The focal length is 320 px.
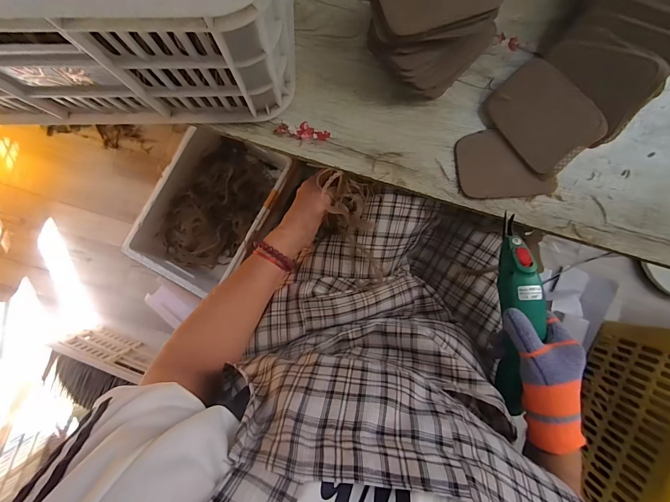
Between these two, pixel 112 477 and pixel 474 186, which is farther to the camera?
pixel 474 186

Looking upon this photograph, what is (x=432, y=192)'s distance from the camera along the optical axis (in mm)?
408

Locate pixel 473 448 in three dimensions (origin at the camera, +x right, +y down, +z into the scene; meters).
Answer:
(0.096, 0.137, 0.221)

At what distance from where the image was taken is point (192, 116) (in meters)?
0.38

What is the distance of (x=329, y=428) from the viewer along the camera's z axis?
0.21 meters

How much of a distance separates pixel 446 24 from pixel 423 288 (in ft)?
1.06

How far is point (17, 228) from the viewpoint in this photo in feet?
3.21

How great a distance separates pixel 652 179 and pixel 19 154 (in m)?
1.50

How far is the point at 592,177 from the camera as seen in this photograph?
421mm

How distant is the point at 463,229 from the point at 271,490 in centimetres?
40.5

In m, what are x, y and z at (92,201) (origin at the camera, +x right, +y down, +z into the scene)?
(-0.734, -0.149, 0.969)

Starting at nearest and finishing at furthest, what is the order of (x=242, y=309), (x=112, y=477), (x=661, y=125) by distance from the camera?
(x=112, y=477) → (x=242, y=309) → (x=661, y=125)

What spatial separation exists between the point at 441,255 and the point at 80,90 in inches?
19.28

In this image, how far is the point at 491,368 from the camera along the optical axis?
0.43m

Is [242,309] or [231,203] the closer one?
[242,309]

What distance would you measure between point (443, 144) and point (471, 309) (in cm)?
22.6

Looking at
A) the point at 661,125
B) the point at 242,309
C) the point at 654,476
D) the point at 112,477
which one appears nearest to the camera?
the point at 112,477

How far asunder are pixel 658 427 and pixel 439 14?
0.90 meters

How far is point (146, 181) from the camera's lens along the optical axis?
0.95 m

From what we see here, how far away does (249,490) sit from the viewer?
0.17 metres

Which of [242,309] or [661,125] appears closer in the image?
[242,309]

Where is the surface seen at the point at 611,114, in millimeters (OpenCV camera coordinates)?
(342, -168, 396)

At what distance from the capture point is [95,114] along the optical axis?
387 mm
